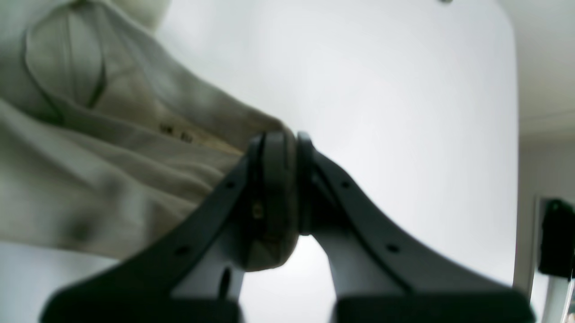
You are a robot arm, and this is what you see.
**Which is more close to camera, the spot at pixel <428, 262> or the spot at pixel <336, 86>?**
The nearer one is the spot at pixel <428, 262>.

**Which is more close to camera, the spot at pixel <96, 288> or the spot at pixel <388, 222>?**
The nearer one is the spot at pixel <96, 288>.

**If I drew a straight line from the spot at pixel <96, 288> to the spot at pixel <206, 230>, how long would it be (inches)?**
It comes to 1.0 inches.

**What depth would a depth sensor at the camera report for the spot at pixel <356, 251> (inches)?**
2.6 inches, roughly.

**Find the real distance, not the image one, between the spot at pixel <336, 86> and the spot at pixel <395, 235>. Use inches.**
The distance is about 8.8 inches.

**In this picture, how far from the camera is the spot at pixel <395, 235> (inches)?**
About 2.5 inches.

